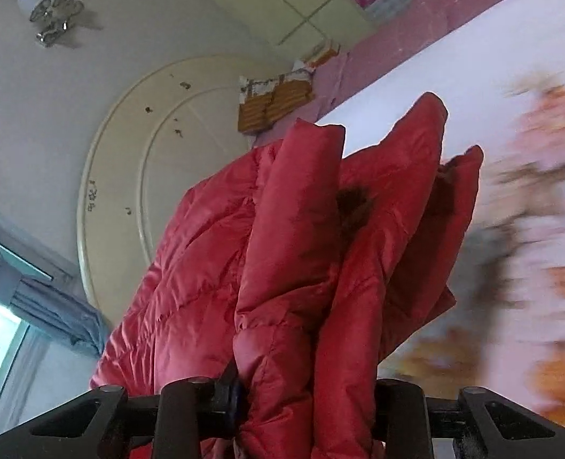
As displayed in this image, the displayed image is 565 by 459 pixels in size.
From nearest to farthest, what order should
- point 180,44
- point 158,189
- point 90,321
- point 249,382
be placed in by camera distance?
point 249,382 < point 90,321 < point 158,189 < point 180,44

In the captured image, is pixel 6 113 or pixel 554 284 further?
pixel 6 113

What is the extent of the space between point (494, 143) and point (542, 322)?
176mm

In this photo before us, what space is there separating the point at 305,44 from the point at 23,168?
1862 mm

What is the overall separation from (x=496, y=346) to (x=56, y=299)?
1105mm

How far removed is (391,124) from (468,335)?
302mm

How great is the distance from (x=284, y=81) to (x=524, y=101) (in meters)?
1.670

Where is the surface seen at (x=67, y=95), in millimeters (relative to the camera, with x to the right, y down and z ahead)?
(-846, -549, 1352)

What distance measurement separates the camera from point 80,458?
0.054 m

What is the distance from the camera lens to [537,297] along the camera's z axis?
19.8 cm

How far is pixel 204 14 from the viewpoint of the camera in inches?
81.09

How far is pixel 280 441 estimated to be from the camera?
0.287ft

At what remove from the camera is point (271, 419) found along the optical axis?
0.091m

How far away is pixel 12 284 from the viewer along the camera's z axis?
91.2 centimetres

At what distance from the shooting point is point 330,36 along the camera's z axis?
7.520 feet

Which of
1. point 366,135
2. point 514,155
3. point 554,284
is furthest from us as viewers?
point 366,135

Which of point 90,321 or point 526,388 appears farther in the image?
point 90,321

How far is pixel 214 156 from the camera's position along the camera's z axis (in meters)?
1.644

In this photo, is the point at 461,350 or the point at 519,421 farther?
the point at 461,350

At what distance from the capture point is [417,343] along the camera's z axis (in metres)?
0.253

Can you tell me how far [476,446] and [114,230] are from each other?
1.309 metres

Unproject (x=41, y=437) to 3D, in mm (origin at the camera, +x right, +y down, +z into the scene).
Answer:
(-47, 38, 58)

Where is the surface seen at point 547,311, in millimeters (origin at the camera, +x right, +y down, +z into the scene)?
(150, 43, 187)
